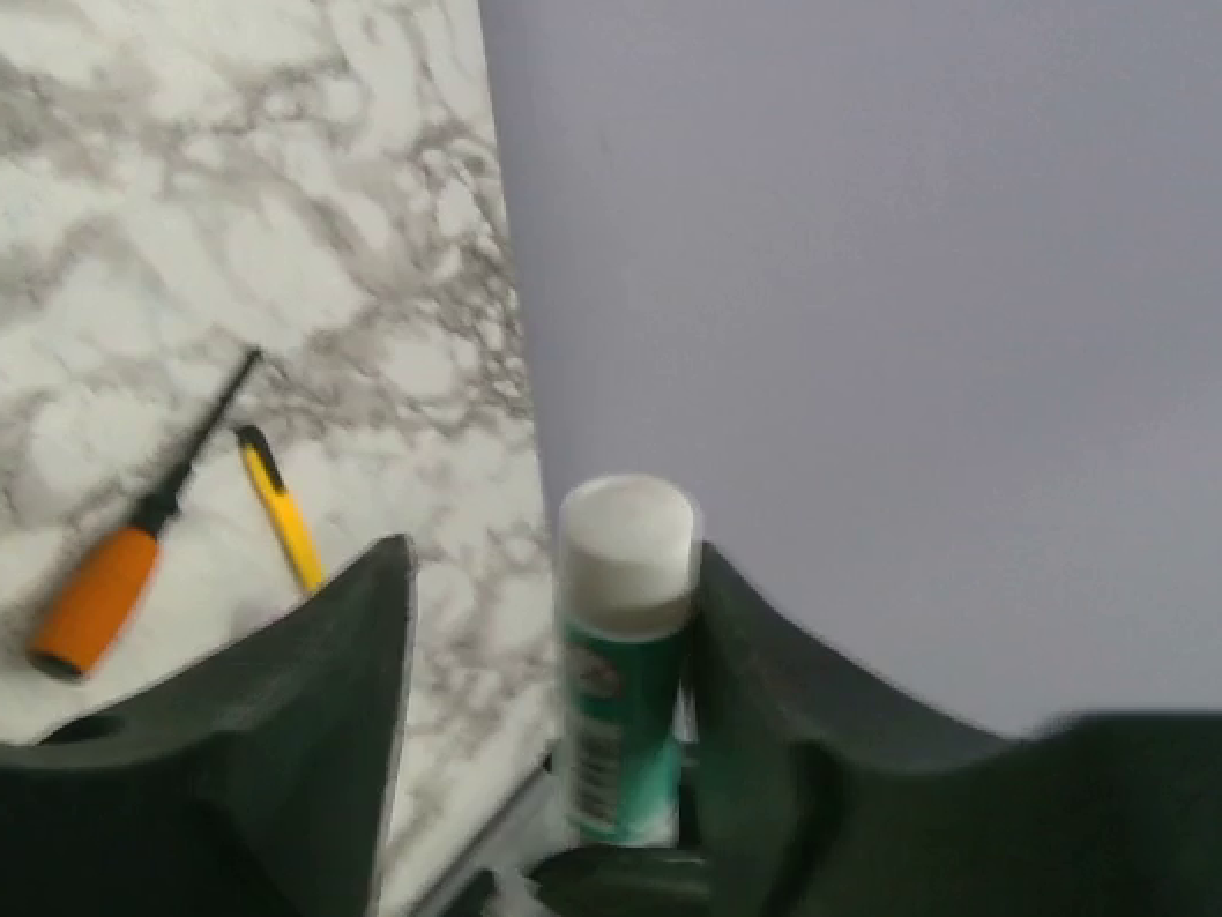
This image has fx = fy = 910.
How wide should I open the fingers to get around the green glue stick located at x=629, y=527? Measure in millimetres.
17 mm
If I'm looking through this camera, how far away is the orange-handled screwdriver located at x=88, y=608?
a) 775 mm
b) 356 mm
b)
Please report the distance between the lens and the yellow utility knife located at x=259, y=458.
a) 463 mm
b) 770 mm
a)
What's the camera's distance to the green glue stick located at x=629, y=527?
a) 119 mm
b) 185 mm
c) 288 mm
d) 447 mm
a)
